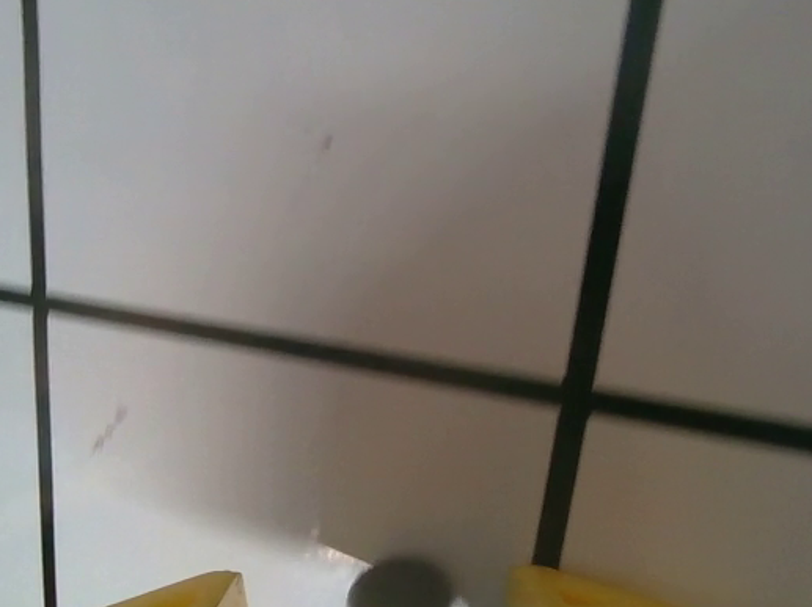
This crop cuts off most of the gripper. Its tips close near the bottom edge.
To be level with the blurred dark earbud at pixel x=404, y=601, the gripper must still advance 0.007m.
